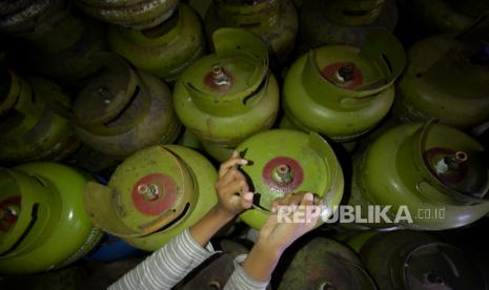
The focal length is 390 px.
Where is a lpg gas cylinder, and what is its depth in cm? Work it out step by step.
Position in the image: (422, 179)
Edge pixels: (352, 179), (488, 178)
Size in the image = sqrt((488 - 352)^2 + (179 - 178)^2) = 136 px
Actual size ≈ 27.3 cm
Depth = focal length * actual size / size in the image = 390 * 27.3 / 136 = 78.3 cm
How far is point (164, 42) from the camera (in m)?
1.007
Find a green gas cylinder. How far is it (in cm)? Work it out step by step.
Position in the image: (228, 92)
Edge pixels: (208, 152), (248, 33)
Size in the image = sqrt((248 - 208)^2 + (152 - 33)^2) = 126 px
Actual size ≈ 28.0 cm
Depth = focal length * actual size / size in the image = 390 * 28.0 / 126 = 86.7 cm
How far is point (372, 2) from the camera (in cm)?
94.8
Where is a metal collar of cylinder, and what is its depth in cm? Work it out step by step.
Position in the image: (147, 185)
Edge pixels: (89, 216), (190, 172)
Size in the image = sqrt((190 - 89)^2 + (216 - 172)^2) = 110 px
Actual size ≈ 21.9 cm
Depth = focal length * actual size / size in the image = 390 * 21.9 / 110 = 77.6 cm
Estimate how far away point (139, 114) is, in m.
0.943
